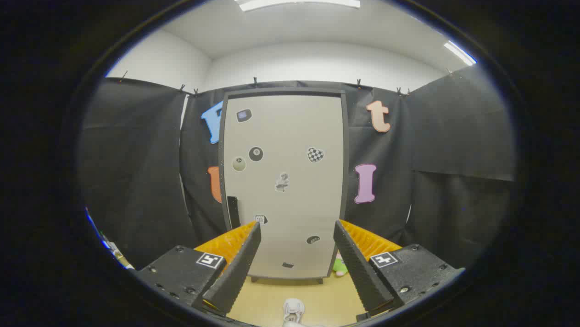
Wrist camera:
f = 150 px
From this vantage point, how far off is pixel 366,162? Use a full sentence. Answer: Pixel 366,162 sits 1.038 meters from the camera.
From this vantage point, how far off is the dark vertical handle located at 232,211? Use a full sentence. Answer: The dark vertical handle located at 232,211 sits 0.401 meters from the camera.
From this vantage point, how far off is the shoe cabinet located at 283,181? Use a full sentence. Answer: The shoe cabinet located at 283,181 sits 0.410 meters from the camera.
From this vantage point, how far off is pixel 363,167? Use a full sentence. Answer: Pixel 363,167 sits 1.030 meters from the camera.
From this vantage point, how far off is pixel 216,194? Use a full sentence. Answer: Pixel 216,194 sits 1.001 meters from the camera.
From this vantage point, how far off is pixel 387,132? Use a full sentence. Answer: Pixel 387,132 sits 1.014 meters from the camera.
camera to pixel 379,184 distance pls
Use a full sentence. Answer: Pixel 379,184 has a depth from the camera of 1.031 meters.
